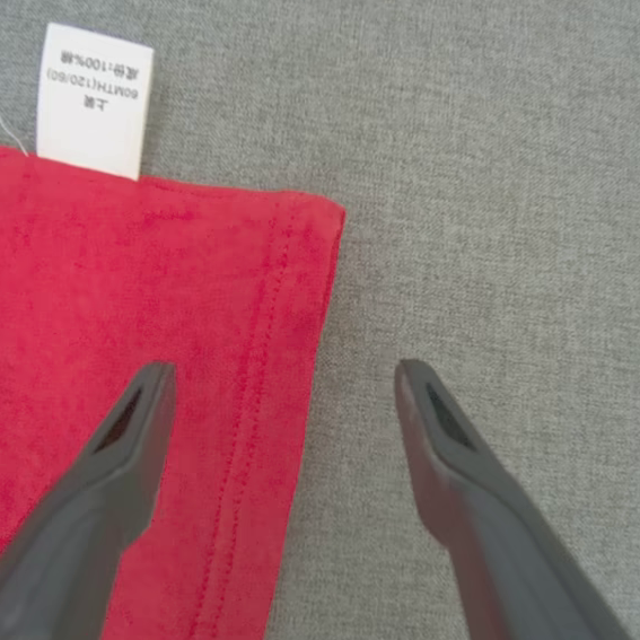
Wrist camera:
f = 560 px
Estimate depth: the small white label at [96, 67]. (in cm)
The camera is separated from the small white label at [96, 67] by 13.0 centimeters.
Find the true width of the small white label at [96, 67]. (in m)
The width of the small white label at [96, 67] is 0.025 meters.
